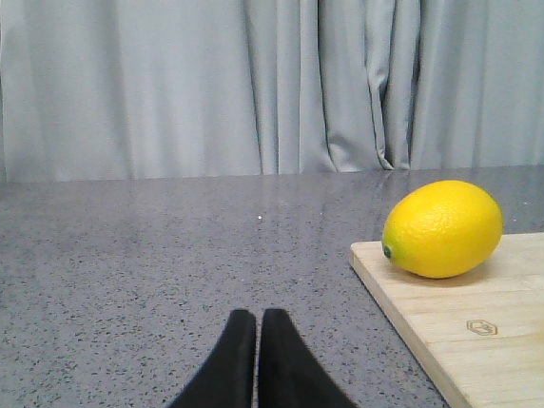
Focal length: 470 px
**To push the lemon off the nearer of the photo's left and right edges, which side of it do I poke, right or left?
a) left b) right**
a

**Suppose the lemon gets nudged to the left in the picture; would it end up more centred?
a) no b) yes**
b

